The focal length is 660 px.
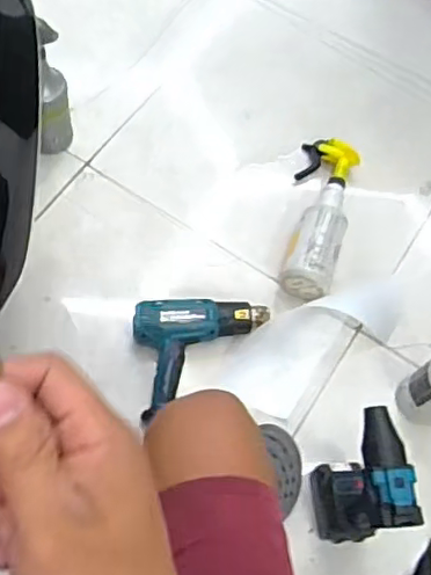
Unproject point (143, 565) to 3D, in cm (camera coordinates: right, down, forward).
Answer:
(-2.6, 9.8, 23.2)

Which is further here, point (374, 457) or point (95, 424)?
point (374, 457)

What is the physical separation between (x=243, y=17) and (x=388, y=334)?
87.2 centimetres

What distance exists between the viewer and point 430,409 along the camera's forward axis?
1.056 m

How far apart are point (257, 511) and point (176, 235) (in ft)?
2.394

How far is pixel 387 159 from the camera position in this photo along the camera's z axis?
4.435ft

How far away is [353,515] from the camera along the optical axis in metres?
0.948

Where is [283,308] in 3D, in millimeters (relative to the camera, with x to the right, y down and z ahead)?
(113, 37, 1161)

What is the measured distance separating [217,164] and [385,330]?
441mm

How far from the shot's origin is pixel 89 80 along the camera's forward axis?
134.7 cm

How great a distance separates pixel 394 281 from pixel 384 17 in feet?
2.509

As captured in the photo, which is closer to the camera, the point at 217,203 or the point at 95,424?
the point at 95,424

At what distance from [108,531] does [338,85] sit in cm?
141.9

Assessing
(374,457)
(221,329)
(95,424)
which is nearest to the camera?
(95,424)

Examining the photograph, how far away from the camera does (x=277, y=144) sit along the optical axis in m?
1.364

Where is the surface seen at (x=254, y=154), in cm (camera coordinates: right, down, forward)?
(7.3, -26.4, 134.6)

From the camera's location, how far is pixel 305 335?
1.138 meters

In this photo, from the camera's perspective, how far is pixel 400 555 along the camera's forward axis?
1.032 metres

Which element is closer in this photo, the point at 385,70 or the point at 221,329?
the point at 221,329

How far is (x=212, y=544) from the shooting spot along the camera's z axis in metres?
0.523

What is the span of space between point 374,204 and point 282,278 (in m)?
0.276

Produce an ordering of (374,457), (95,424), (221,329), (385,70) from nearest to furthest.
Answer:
(95,424)
(374,457)
(221,329)
(385,70)

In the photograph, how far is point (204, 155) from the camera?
1.302m
